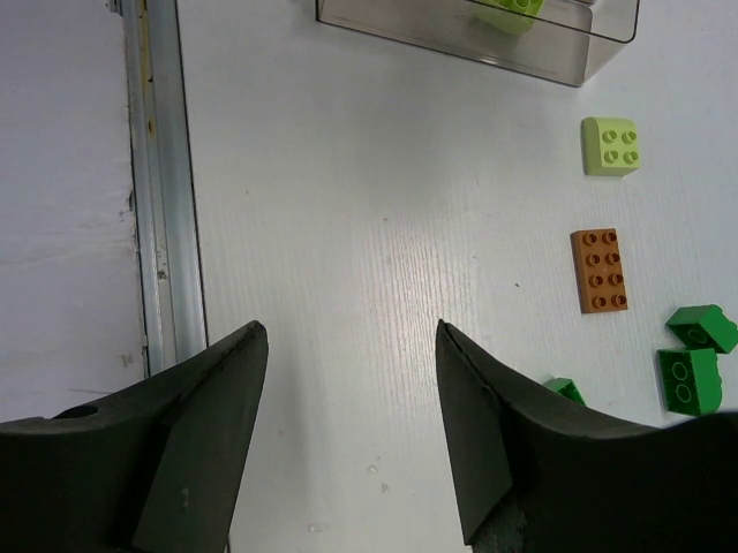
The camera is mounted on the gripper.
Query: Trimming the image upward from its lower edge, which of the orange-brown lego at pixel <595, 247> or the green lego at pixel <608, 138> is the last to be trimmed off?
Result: the green lego
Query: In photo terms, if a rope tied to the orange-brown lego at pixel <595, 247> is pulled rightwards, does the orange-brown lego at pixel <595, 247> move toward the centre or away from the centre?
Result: away from the centre
